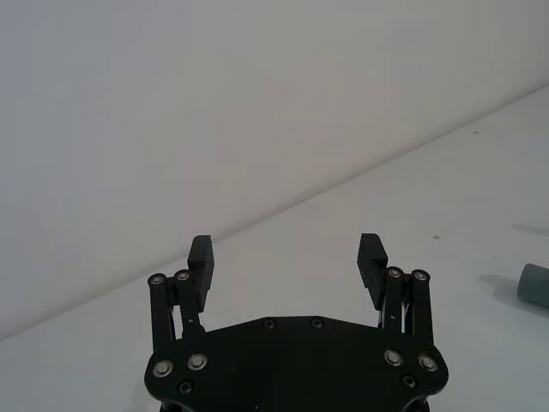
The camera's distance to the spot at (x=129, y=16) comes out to 27.8 centimeters.
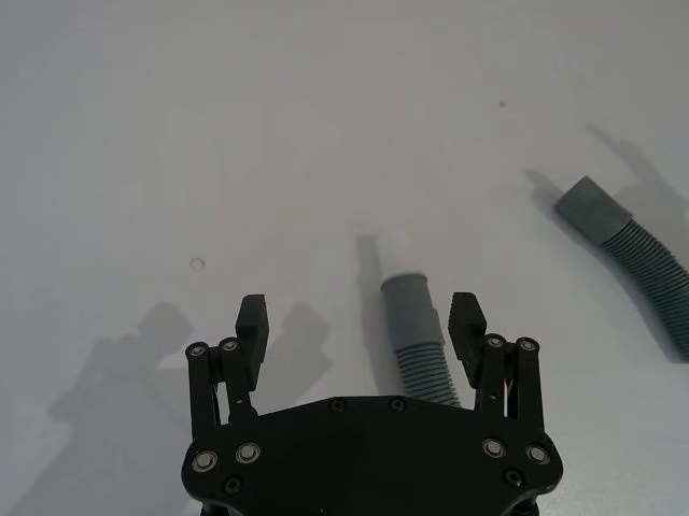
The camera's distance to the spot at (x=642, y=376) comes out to 26.5 centimeters.
